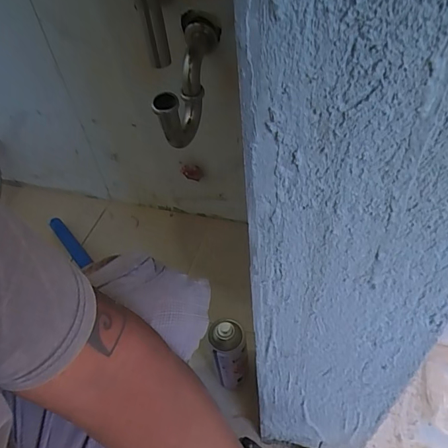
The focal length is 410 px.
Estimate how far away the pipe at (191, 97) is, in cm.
69.8
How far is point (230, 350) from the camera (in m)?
0.672
